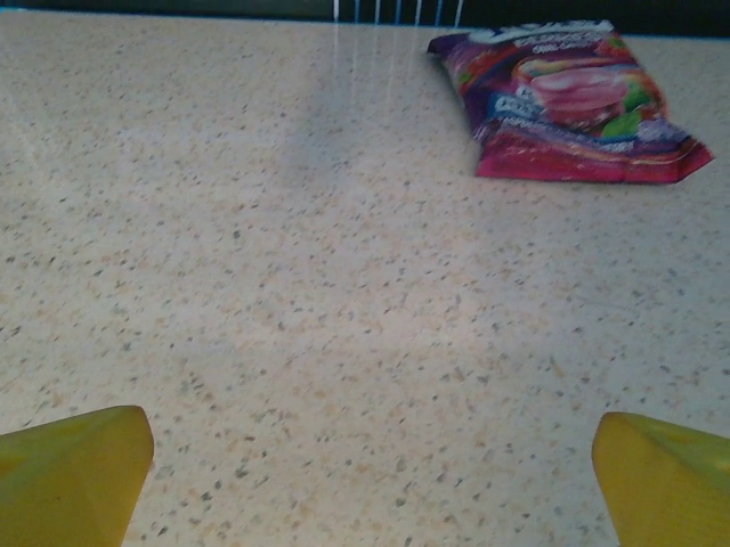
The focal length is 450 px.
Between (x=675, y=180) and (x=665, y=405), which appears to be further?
(x=675, y=180)

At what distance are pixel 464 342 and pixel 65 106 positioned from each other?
28.1 centimetres

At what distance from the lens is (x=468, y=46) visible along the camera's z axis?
29.2cm

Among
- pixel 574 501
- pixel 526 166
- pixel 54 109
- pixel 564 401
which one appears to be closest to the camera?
pixel 574 501

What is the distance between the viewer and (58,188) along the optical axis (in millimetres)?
229

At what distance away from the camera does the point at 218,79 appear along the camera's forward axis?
1.005 ft

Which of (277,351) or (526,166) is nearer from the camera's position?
(277,351)

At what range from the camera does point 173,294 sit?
191mm

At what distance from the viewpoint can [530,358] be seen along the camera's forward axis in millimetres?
181

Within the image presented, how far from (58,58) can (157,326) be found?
25.6 cm

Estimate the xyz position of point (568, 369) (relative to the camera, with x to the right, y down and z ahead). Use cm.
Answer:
(8.2, 3.9, 17.8)

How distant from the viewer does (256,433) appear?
15.6 cm

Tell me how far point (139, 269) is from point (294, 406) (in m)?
0.098

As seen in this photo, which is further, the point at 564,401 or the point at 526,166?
the point at 526,166

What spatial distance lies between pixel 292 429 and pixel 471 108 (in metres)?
0.211

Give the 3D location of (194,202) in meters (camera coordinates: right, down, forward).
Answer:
(-0.088, -0.036, 0.228)

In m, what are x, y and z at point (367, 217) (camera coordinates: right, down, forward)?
(0.002, -0.029, 0.227)

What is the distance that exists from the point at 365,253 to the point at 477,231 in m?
0.059

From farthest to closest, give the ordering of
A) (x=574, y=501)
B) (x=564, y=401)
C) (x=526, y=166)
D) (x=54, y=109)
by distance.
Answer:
(x=54, y=109), (x=526, y=166), (x=564, y=401), (x=574, y=501)

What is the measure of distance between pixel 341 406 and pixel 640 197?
0.677ft

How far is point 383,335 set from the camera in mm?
184

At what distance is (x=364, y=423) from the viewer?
0.527ft

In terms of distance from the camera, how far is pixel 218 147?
25.7cm
